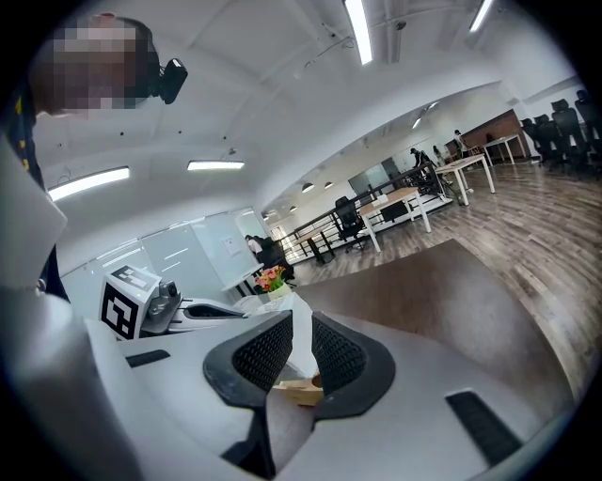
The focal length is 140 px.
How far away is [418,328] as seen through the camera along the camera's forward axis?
0.743 ft

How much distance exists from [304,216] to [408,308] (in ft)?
18.194

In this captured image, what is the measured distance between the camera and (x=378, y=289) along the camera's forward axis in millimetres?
430

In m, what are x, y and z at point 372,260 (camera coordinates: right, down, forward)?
(1.113, 0.302, 2.105)

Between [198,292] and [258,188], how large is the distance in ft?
11.026

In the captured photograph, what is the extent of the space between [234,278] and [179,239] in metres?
1.456

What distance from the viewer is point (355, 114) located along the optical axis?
8.007 ft

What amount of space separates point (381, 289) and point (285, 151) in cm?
400.4

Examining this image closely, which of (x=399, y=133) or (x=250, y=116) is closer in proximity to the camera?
(x=250, y=116)

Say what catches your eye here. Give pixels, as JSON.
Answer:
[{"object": "container", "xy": [298, 387]}, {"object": "packet", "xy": [301, 341]}]

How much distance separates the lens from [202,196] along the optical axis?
3035 millimetres

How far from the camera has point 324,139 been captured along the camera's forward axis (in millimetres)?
2938

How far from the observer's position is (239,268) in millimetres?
3189

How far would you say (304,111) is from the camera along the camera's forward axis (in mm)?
2722

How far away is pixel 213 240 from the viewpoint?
2940 mm

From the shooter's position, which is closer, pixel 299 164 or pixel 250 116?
pixel 250 116

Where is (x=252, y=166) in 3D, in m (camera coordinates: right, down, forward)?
(-1.541, -2.319, 3.976)
